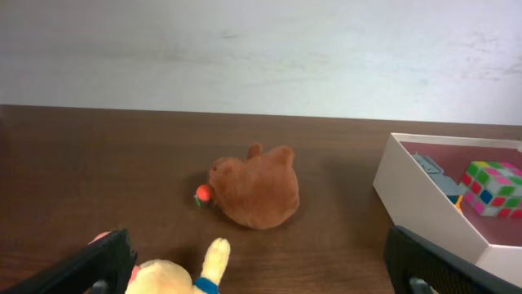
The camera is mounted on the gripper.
Would you say the brown plush toy seen at (253, 190) is wider than 10 inches? Write 1 for yes and 0 for no.
0
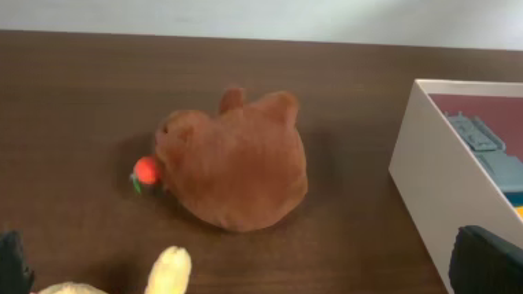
Would you say the brown plush animal seen at (229, 154) is wider than 8 inches? Write 1 for yes and 0 for no.
0
